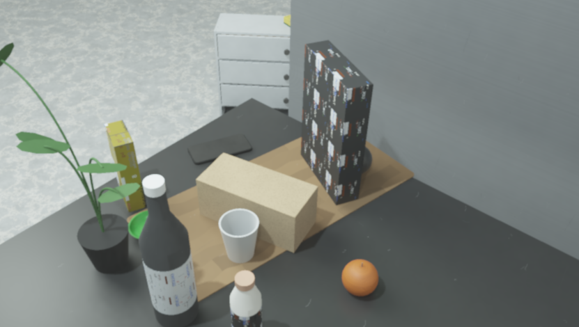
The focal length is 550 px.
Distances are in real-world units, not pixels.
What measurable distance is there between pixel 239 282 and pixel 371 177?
527 mm

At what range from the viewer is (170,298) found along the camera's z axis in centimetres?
88.9

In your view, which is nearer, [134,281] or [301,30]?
[134,281]

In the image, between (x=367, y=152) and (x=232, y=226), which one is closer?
(x=232, y=226)

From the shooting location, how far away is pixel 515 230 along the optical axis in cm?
114.2

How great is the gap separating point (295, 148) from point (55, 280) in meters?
0.605

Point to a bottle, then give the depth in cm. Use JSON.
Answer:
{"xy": [246, 303], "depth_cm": 84.3}

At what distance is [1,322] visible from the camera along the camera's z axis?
3.116ft

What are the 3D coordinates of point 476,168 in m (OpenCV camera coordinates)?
(0.458, 0.013, 1.354)

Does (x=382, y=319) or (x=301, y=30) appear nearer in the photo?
(x=382, y=319)

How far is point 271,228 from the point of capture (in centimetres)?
107.0

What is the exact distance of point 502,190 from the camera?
133.4cm

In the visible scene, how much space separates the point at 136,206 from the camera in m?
1.163

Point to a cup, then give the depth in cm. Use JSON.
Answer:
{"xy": [239, 227], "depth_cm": 107.2}

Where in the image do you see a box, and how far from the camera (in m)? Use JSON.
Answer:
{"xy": [127, 158], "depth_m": 1.081}

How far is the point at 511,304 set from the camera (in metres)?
0.998

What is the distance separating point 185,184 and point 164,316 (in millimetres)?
375

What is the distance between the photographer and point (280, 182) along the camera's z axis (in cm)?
109.3

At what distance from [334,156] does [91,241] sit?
493 mm

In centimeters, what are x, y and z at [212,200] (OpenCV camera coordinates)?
(-15.5, 7.3, 110.9)
